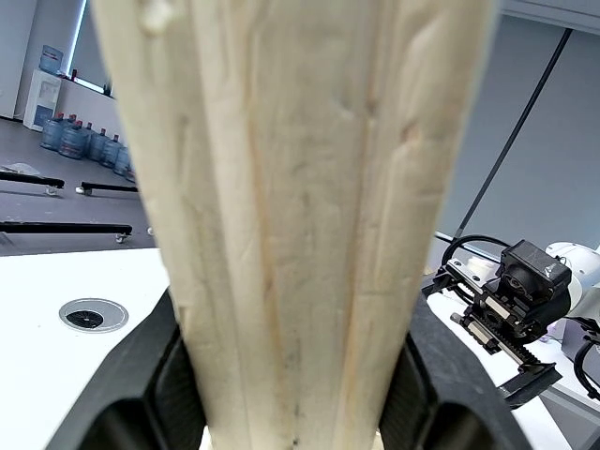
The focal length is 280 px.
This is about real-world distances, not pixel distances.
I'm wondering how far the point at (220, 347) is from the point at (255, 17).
I'd say 0.060m.
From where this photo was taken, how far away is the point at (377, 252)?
About 0.062m.
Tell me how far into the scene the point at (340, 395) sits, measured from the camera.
It's about 0.065m away.
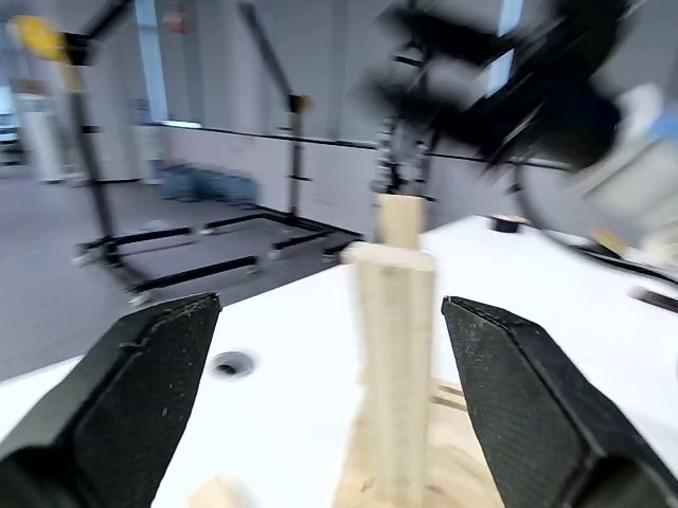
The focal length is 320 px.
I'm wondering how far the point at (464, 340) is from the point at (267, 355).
I'd say 0.374m.
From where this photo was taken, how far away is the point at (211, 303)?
About 0.093m.
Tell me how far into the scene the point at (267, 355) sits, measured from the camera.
It's about 0.426m away.
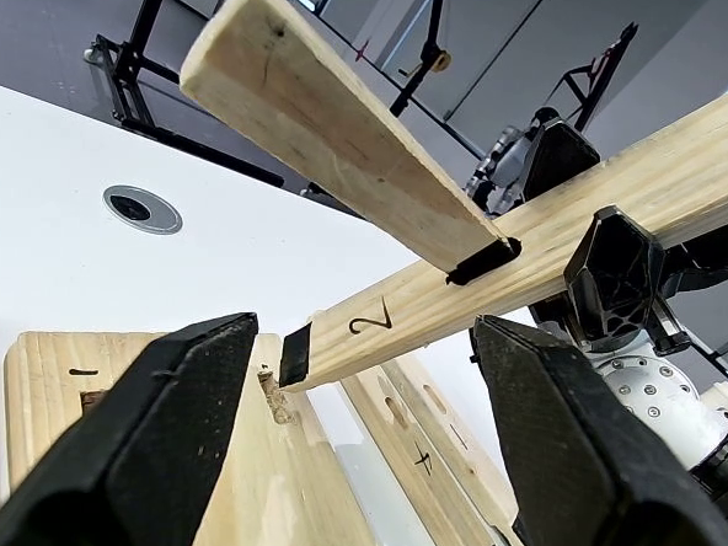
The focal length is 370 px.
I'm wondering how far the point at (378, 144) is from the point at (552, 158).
I'd say 0.086m.
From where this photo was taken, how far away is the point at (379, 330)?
About 0.182m.
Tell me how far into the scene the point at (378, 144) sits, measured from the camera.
It's about 0.100m away.
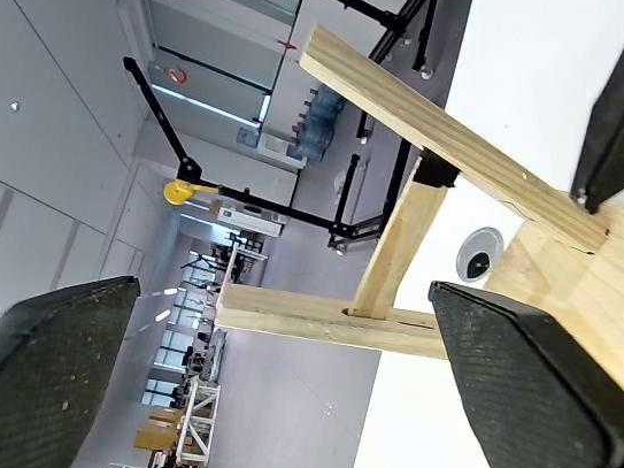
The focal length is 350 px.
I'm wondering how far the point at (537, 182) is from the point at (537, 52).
I'd say 0.241m.
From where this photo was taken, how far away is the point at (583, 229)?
About 0.222m.
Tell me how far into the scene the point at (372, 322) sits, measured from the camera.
It's about 0.228m away.
